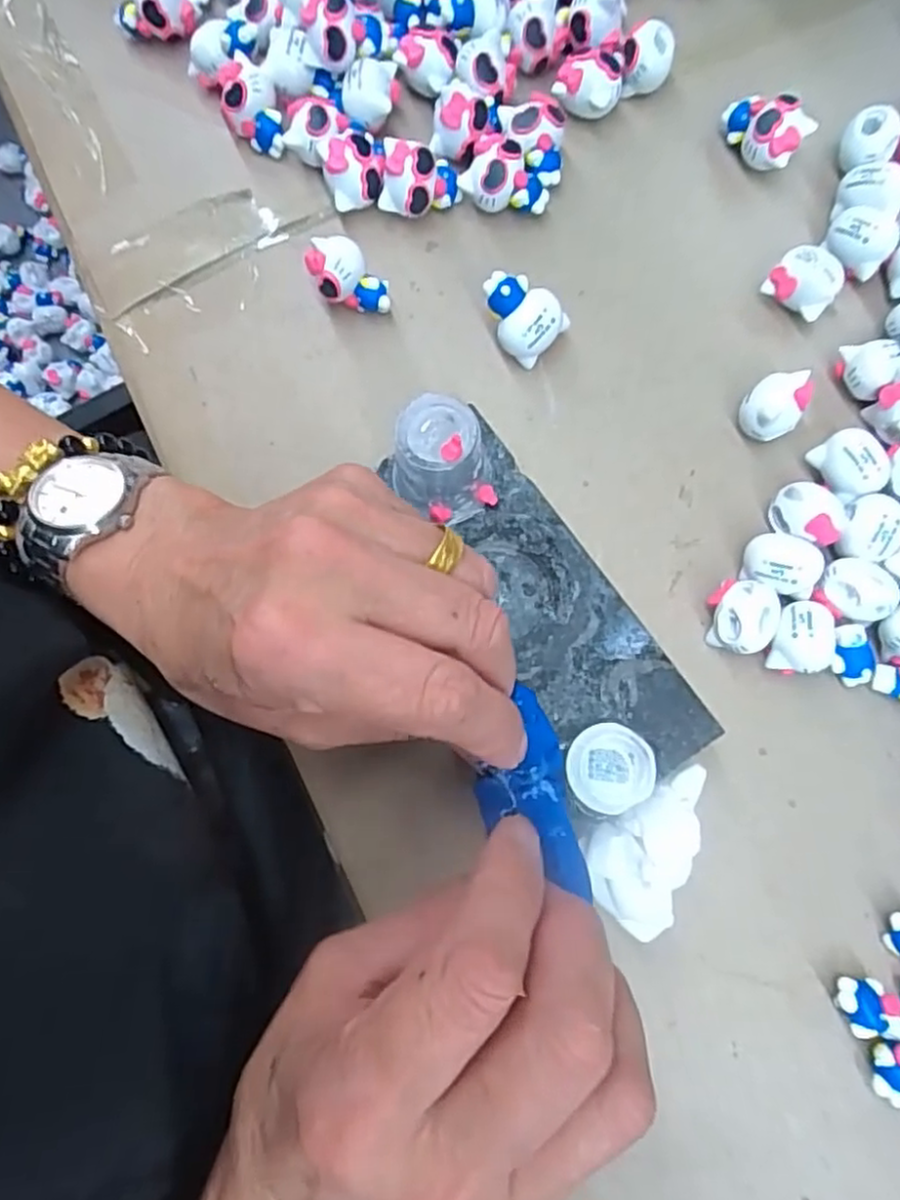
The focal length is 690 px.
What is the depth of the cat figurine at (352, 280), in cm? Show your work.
Opposite edges: (317, 237), (378, 315)
Physical size: about 3.9 cm
Apparent size = sqrt((378 - 317)^2 + (315 - 237)^2) = 99 px
Distance = focal length * physical size / apparent size = 690 * 3.9 / 99 = 27.2 cm
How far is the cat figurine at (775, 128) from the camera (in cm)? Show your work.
Opposite edges: (720, 129), (817, 129)
Physical size: about 4.0 cm
Apparent size = 817 - 720 = 97 px
Distance = focal length * physical size / apparent size = 690 * 4.0 / 97 = 28.5 cm
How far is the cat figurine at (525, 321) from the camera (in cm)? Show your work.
Opposite edges: (484, 282), (553, 344)
Physical size: about 3.6 cm
Apparent size = sqrt((553 - 484)^2 + (344 - 282)^2) = 93 px
Distance = focal length * physical size / apparent size = 690 * 3.6 / 93 = 26.7 cm
